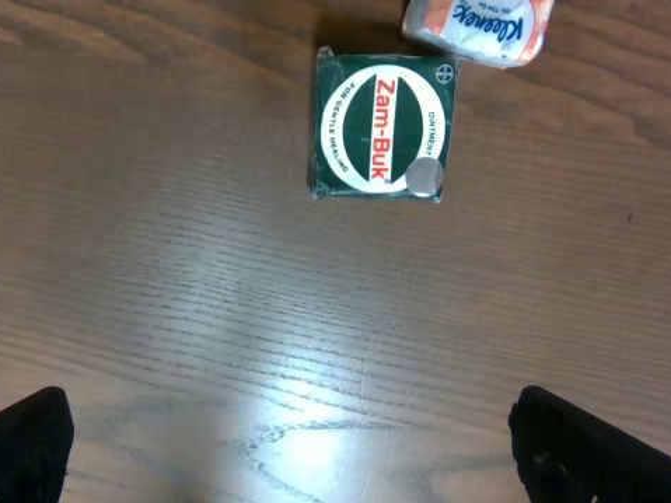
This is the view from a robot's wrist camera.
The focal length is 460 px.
Quick one: is the square dark-green Zam-Buk ointment box at (384, 114) under 0.1 m wide?
Yes.

From this vantage point, how far off is the square dark-green Zam-Buk ointment box at (384, 114) (m)? Tell me briefly.
0.199 m.

